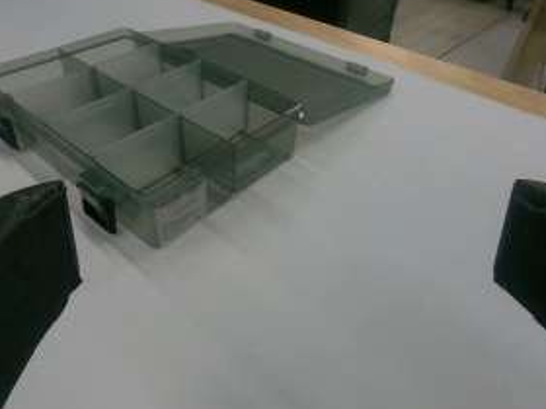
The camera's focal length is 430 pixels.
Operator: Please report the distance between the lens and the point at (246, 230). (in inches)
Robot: Approximately 9.8 inches.
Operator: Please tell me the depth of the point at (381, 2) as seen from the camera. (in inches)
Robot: The depth is 74.3 inches.
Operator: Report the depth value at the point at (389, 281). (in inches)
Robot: Looks like 8.9 inches.
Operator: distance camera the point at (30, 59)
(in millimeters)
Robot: 314 millimeters or so.
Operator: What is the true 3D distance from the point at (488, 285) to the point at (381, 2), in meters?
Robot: roughly 1.940 meters
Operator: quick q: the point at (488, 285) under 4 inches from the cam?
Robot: no
